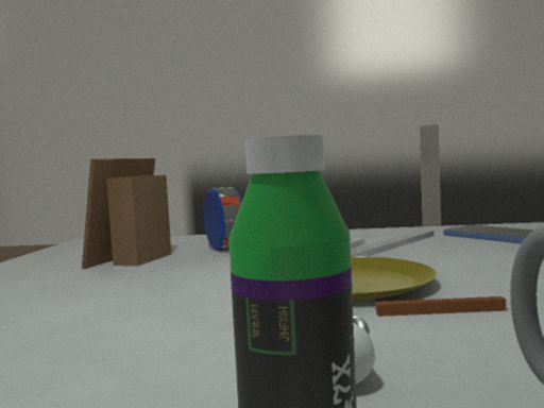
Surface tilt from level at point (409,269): 26°
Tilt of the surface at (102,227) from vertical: 11°
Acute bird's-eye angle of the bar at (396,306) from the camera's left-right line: 1°
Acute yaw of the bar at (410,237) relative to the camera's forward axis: 43°
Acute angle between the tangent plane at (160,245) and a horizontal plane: 90°
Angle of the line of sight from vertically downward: 85°
